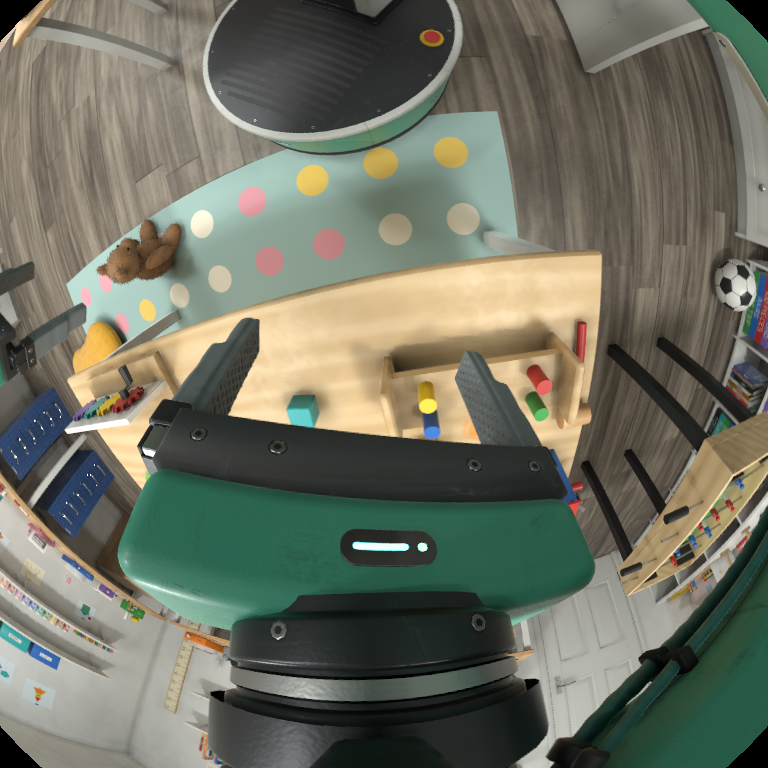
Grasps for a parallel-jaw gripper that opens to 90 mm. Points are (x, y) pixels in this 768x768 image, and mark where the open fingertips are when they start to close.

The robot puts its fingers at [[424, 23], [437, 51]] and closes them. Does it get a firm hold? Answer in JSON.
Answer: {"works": true}

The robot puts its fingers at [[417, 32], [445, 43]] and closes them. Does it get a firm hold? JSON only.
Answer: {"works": true}

